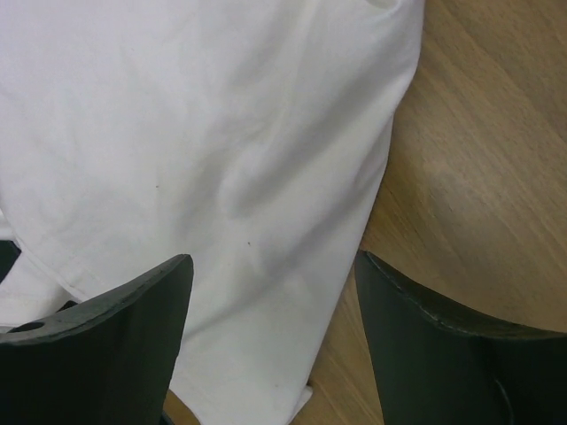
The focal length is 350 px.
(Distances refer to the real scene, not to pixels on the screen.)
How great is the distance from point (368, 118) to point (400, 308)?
3.57 inches

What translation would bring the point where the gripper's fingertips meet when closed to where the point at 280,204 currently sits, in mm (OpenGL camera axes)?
(3, 25, -34)

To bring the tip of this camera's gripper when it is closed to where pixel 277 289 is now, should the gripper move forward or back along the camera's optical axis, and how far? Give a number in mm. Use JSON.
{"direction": "forward", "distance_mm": 61}

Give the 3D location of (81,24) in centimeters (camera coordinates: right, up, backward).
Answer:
(-11.0, 10.4, -18.8)

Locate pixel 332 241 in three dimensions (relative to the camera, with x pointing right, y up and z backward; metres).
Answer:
(0.026, -0.015, -0.194)

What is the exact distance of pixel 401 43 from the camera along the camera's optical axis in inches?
5.29

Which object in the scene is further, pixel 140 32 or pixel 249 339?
pixel 249 339

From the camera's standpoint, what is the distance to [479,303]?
0.189 metres

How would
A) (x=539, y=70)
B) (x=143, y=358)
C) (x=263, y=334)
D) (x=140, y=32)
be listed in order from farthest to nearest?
1. (x=263, y=334)
2. (x=140, y=32)
3. (x=539, y=70)
4. (x=143, y=358)

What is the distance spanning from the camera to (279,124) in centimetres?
17.1

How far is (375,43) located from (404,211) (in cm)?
9.0

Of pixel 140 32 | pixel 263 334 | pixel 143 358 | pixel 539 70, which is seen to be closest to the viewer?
pixel 143 358

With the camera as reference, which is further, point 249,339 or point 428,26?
point 249,339

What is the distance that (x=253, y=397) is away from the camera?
0.237 meters

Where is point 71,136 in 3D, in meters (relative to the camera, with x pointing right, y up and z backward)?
(-0.124, 0.045, -0.200)

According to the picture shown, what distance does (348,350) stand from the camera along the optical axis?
0.713 ft

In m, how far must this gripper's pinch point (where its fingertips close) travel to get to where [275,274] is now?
0.057

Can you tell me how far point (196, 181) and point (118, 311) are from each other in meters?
0.111

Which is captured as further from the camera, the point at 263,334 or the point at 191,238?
the point at 263,334

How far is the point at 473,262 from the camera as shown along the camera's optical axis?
185 millimetres

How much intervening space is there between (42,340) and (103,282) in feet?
0.622

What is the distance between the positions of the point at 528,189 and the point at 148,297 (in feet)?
0.581

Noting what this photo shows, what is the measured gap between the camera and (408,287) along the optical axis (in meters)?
0.101

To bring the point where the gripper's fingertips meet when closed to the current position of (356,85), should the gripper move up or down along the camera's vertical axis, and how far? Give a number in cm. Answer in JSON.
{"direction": "up", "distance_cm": 7.2}

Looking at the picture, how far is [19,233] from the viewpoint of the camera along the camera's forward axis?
0.733 ft

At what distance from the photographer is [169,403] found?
0.272m

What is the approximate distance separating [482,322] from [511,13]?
15.1cm
